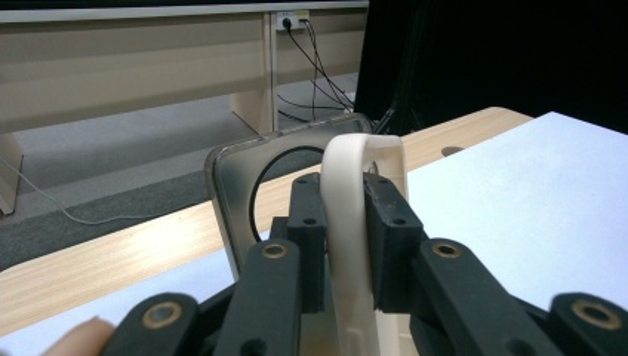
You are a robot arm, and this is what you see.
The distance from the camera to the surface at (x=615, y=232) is 31.7 centimeters.
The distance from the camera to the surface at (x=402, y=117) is 151.8 centimeters.
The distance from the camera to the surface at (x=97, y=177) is 152.5 centimeters.
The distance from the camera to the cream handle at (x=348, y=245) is 8.9 centimeters.
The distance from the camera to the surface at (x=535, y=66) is 103.9 centimeters.
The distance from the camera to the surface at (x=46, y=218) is 127.8 centimeters.
